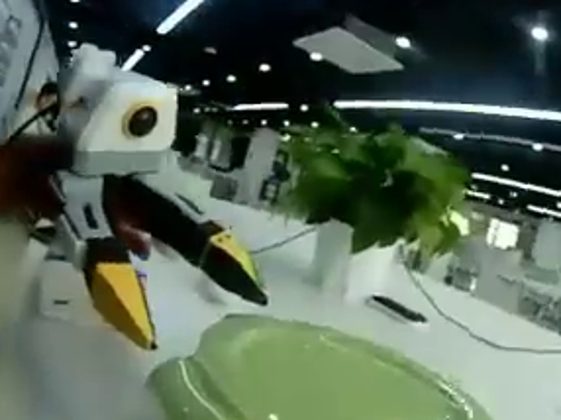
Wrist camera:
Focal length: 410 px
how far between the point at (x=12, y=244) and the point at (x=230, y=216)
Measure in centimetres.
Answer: about 93.4 cm
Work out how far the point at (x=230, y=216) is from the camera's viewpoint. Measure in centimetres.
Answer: about 137.0 cm
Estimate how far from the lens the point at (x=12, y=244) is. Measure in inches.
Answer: about 17.9 in
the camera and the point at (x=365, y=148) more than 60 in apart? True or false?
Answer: false
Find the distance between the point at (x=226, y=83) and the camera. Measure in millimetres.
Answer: about 5750 mm
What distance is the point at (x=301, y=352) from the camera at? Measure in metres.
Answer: about 0.226 m
